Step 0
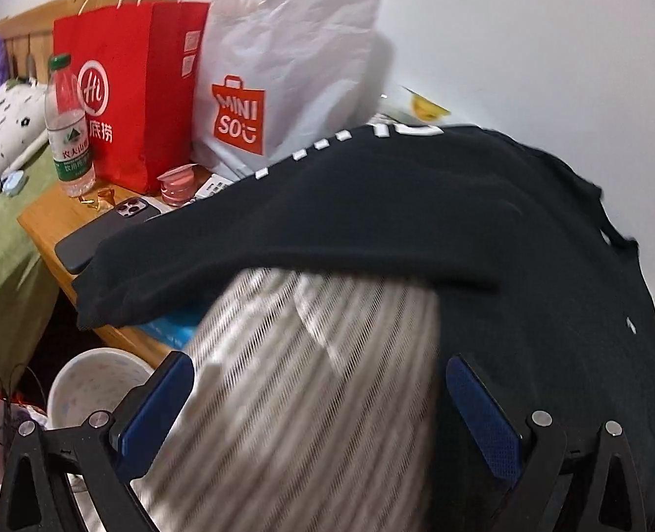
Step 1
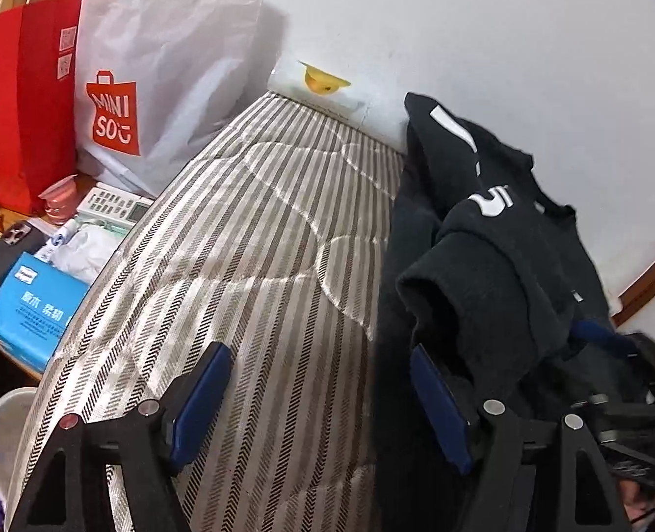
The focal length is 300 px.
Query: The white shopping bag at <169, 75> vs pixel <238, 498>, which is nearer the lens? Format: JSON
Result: {"answer": "pixel <238, 498>"}
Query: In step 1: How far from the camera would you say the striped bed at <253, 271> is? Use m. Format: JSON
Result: {"answer_m": 0.147}
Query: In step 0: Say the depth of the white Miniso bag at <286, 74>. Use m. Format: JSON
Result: {"answer_m": 0.286}
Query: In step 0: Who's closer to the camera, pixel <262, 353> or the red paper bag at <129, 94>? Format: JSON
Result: {"answer": "pixel <262, 353>"}
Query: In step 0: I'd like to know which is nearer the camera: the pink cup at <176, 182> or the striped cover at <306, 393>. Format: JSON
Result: {"answer": "striped cover"}
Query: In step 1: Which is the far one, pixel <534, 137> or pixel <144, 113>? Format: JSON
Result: {"answer": "pixel <534, 137>"}
